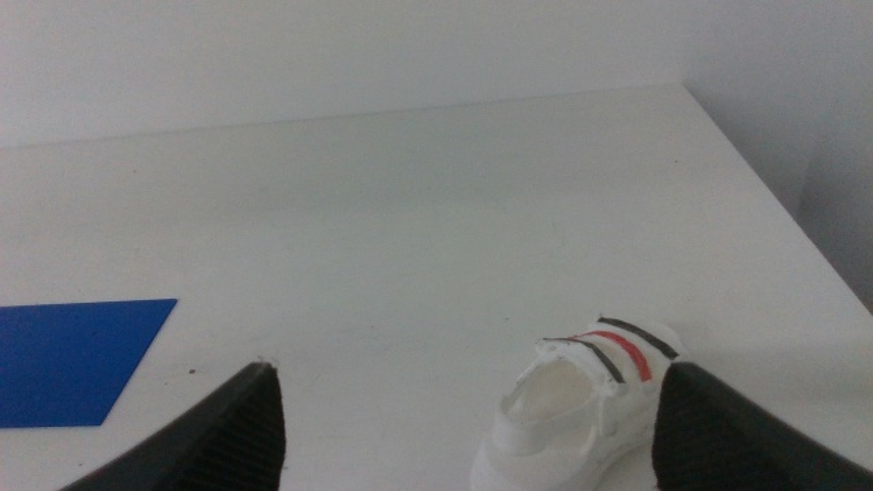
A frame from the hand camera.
### Horizontal alignment with the smooth white shoe at (580,401) requires moving which way, left or right?
right

### What's the range from the camera to the smooth white shoe at (580,401) (centimetres)? Roughly is fine. Say it as you would aloud.
twenty-four centimetres

